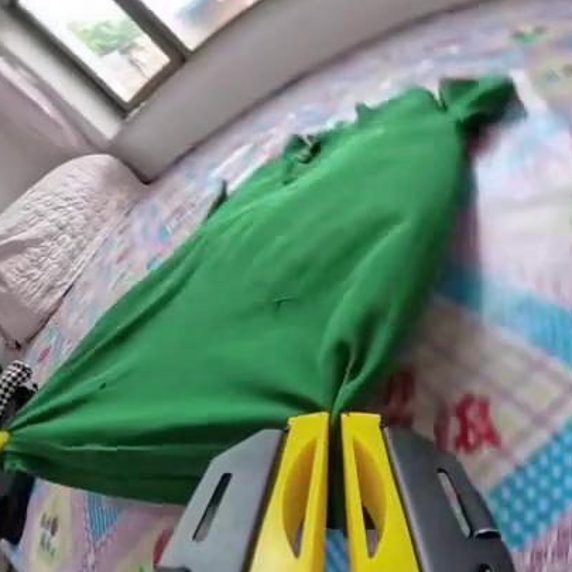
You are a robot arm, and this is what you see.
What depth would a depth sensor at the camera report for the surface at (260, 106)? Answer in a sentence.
I'd estimate 195 cm.
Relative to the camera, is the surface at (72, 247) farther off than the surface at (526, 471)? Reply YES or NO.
YES
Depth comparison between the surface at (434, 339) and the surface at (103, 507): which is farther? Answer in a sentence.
The surface at (103, 507) is farther.
